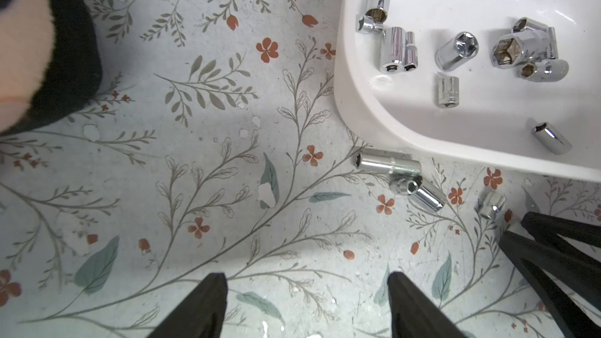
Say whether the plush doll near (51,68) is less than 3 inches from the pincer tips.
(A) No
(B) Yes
A

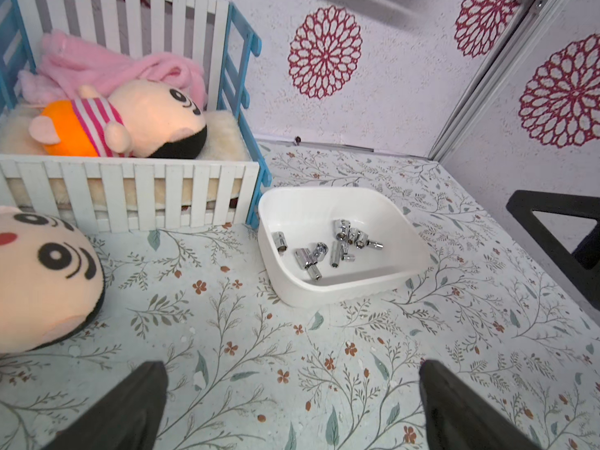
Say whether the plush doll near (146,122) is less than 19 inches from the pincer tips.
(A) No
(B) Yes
B

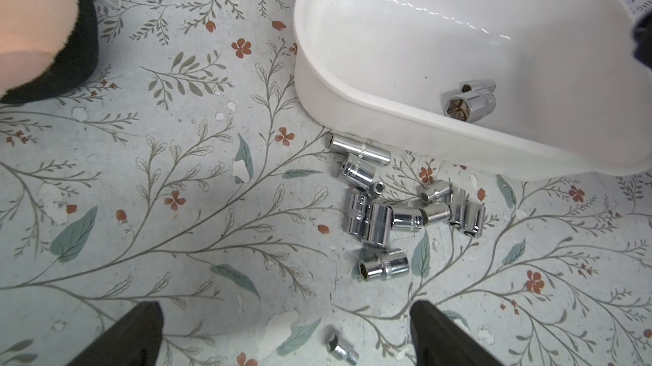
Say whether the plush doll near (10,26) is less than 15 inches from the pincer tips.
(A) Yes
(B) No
A

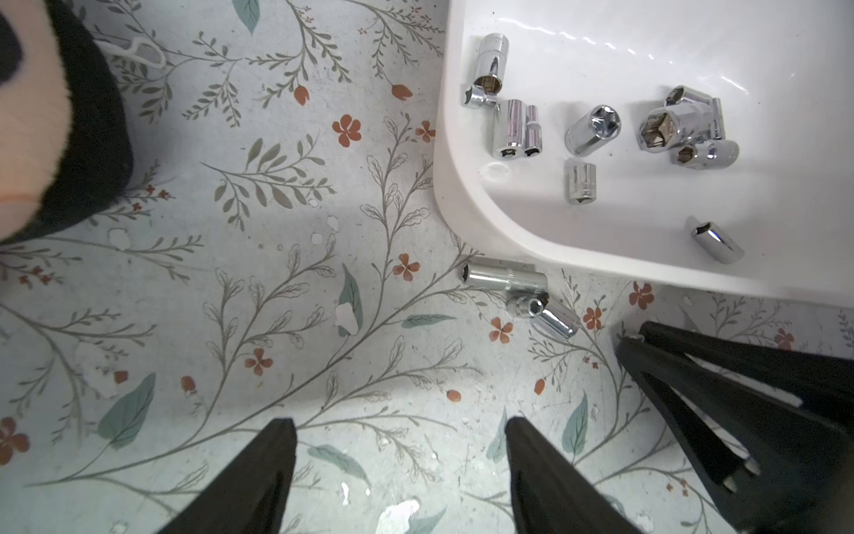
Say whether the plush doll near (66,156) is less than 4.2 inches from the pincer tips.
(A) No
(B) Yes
A

